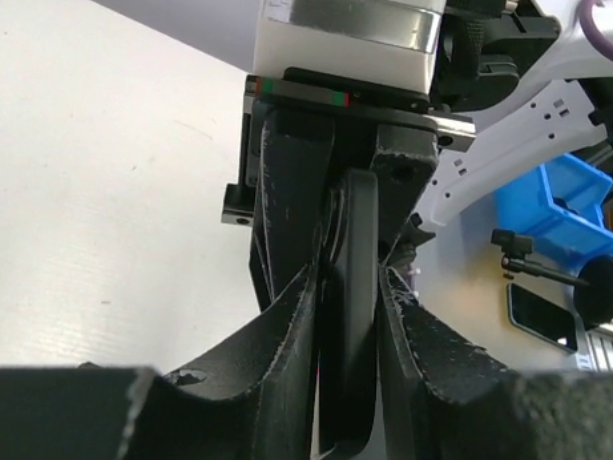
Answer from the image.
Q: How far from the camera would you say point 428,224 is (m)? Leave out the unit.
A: 0.523
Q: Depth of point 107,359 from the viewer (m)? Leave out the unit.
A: 0.470
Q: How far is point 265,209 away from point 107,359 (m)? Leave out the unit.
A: 0.351
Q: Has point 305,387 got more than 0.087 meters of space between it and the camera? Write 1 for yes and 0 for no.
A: 1
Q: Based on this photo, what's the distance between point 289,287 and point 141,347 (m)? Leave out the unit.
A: 0.402
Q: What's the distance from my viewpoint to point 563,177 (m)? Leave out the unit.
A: 0.877
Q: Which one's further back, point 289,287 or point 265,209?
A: point 265,209
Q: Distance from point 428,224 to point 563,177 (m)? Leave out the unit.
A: 0.489
